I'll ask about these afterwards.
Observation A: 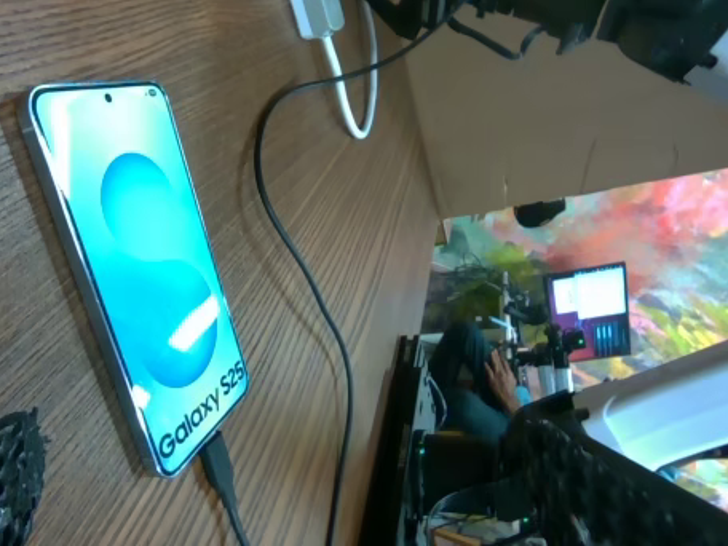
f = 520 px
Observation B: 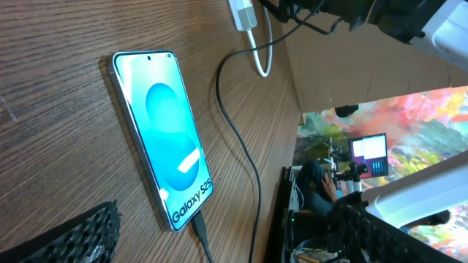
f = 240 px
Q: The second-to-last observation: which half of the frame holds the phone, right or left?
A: Left
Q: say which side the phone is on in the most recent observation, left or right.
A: Left
